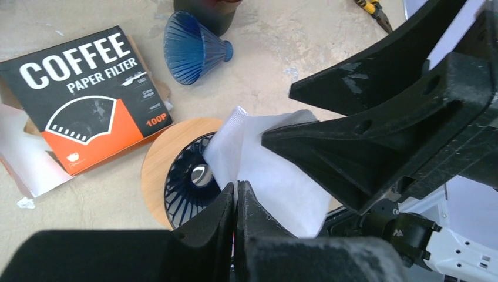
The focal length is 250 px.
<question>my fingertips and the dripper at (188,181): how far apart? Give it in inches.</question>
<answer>4.6 in.</answer>
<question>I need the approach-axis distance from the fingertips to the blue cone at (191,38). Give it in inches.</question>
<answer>11.1 in.</answer>
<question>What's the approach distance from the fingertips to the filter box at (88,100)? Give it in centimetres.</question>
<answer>14.8 cm.</answer>
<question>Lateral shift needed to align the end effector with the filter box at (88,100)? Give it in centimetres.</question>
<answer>Left by 18.1 cm.</answer>
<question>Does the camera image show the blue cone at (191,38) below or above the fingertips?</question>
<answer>Above.</answer>
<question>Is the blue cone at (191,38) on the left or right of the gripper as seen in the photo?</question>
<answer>Left.</answer>
